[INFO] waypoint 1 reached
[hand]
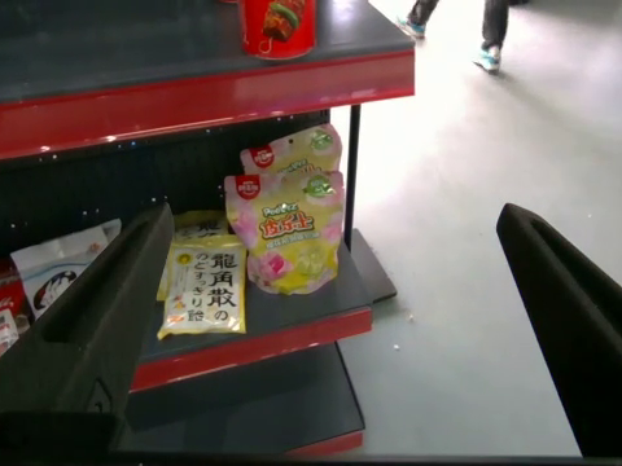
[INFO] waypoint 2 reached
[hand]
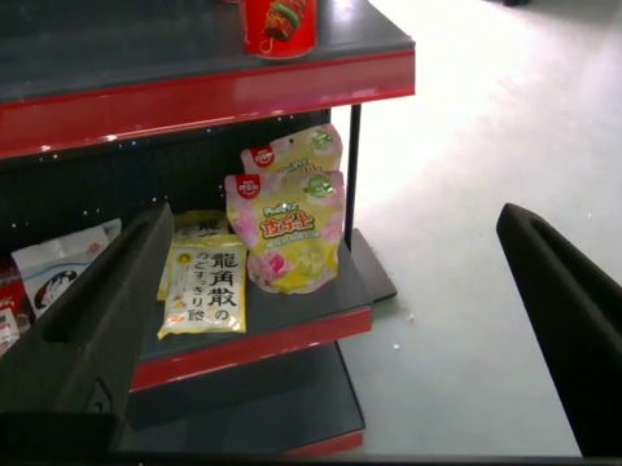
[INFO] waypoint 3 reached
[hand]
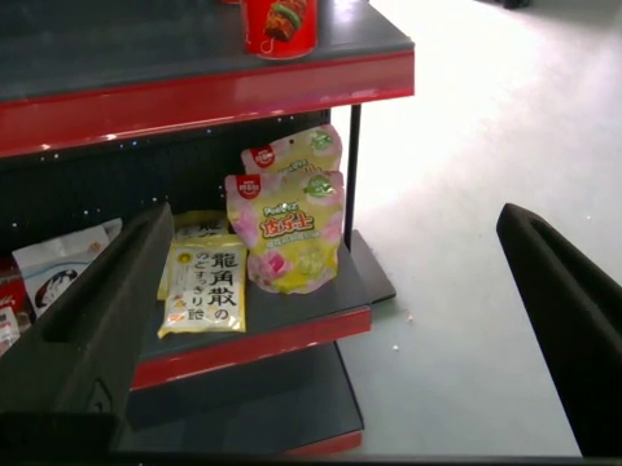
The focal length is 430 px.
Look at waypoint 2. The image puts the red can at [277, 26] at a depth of 13.5 inches.
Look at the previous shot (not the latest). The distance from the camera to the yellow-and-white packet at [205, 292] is 26.6 inches.
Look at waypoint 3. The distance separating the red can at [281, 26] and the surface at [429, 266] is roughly 51.3 inches.
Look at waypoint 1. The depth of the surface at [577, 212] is 68.5 inches.
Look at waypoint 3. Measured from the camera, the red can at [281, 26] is 13.6 inches away.
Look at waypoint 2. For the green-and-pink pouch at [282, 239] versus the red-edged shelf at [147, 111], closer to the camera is the red-edged shelf.
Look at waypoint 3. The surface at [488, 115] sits 83.9 inches from the camera.
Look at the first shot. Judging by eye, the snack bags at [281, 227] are 24.8 inches from the camera.
